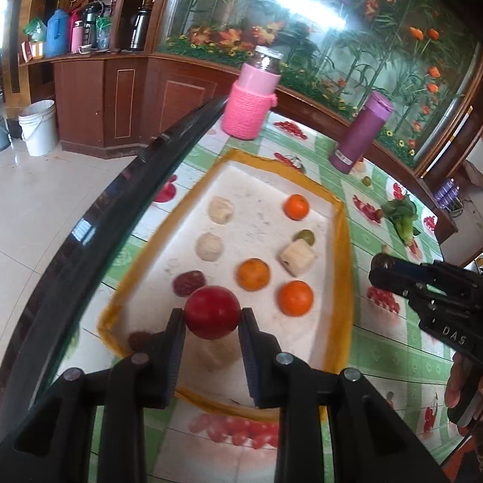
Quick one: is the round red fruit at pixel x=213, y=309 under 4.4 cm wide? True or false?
true

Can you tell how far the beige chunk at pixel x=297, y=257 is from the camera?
approx. 22.5 cm

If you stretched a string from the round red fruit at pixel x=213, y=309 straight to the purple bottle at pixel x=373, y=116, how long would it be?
approx. 50.7 cm

